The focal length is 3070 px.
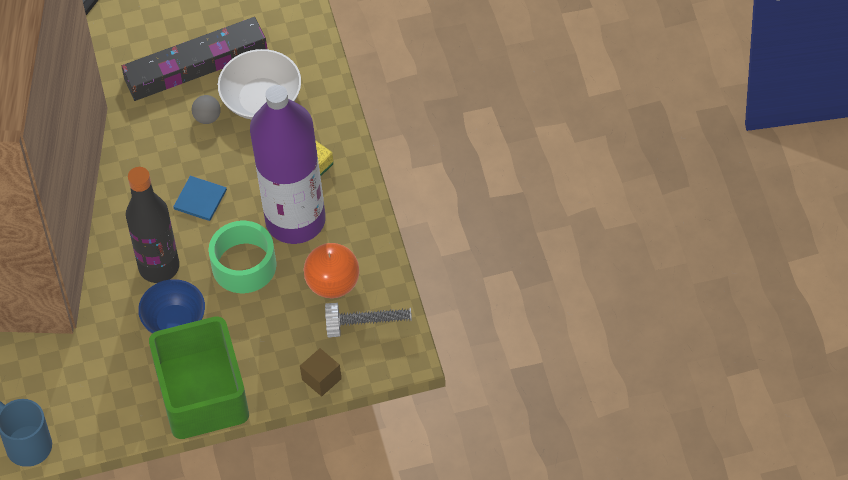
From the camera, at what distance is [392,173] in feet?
17.315

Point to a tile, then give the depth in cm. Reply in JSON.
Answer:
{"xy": [200, 198], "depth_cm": 447.1}

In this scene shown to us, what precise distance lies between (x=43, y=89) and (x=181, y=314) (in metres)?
0.444

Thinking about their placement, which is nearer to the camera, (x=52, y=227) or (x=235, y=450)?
(x=52, y=227)

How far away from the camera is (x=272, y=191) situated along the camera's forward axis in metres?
4.324

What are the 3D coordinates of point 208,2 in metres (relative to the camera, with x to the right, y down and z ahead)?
(-0.328, -0.361, 4.673)

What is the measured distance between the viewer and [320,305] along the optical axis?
437.1 centimetres

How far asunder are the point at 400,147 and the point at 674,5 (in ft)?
1.851

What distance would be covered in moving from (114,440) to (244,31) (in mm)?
693

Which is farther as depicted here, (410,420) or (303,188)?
(410,420)

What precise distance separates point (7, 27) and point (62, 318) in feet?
1.563

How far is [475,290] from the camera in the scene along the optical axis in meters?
5.142

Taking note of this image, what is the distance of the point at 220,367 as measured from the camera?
170.08 inches

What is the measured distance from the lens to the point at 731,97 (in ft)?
17.486

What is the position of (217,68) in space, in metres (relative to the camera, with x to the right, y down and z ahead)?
(-0.309, -0.256, 4.598)

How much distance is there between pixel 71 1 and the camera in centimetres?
427.1

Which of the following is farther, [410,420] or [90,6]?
[410,420]

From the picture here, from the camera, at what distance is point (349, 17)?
546.3cm
